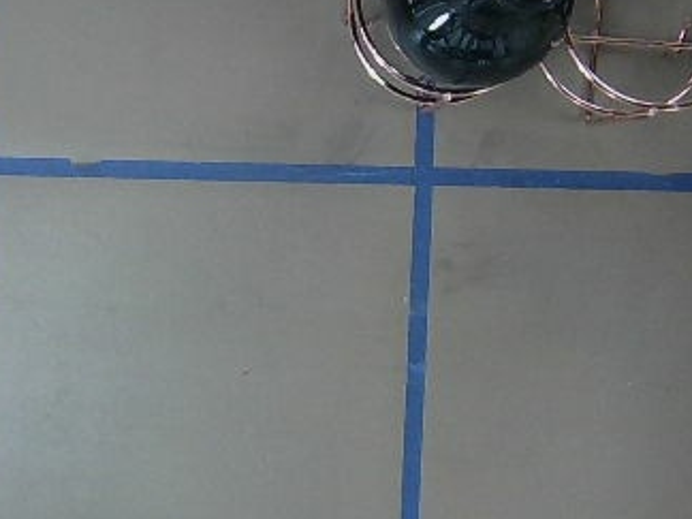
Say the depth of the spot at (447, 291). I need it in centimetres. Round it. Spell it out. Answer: Fifty-three centimetres.
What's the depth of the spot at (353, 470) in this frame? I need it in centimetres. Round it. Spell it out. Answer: Fifty-four centimetres.
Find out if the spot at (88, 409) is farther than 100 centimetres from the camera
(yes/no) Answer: No.
